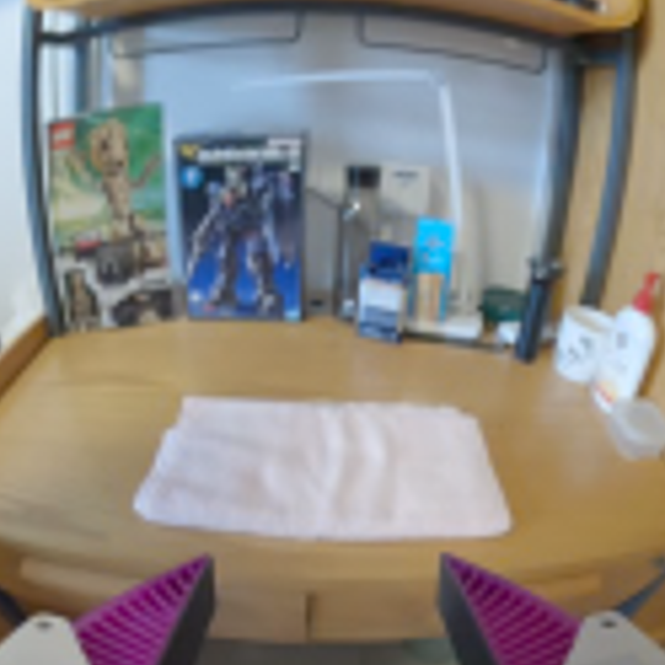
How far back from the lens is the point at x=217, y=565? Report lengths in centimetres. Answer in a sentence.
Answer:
In camera coordinates, the point at x=217, y=565 has a depth of 35.8 cm.
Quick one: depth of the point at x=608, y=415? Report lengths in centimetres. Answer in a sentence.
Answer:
The distance between the lens and the point at x=608, y=415 is 55.8 cm.
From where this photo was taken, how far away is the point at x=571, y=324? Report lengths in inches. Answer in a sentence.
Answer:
The distance from the camera to the point at x=571, y=324 is 24.7 in.
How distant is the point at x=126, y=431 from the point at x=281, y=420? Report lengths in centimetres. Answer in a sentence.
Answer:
From the point at x=281, y=420 to the point at x=126, y=431 it is 18.7 cm.
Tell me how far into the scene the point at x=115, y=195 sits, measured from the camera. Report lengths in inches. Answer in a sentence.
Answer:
Relative to the camera, the point at x=115, y=195 sits at a depth of 26.1 in.
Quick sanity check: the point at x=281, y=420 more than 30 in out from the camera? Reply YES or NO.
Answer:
NO
